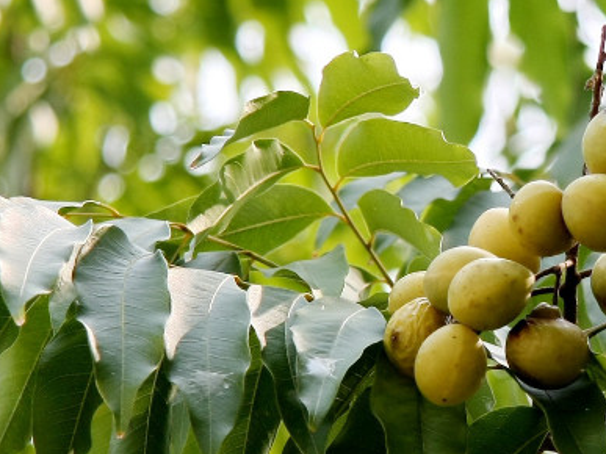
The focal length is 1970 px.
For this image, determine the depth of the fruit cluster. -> 50.6 centimeters
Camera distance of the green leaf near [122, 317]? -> 48.4 centimeters
